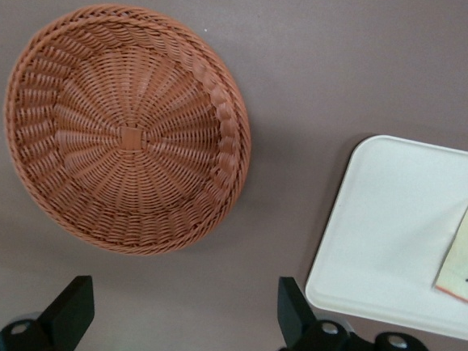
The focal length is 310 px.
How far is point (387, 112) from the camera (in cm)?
37.4
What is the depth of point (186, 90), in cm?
37.5
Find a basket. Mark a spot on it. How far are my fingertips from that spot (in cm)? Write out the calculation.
Where the fingertips would meet: at (188, 280), depth ≈ 16.3 cm
Basket: at (127, 124), depth ≈ 39.3 cm
Forward = object depth - fingertip depth = 39.3 - 16.3 = 23.0 cm
Right of the fingertips ≈ -9.4 cm
Down from the fingertips ≈ -12.1 cm
Straight-line distance = sqrt(forward^2 + right^2 + down^2) = sqrt(23.0^2 + (-9.4)^2 + (-12.1)^2) = 27.6 cm
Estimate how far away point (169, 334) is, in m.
0.526
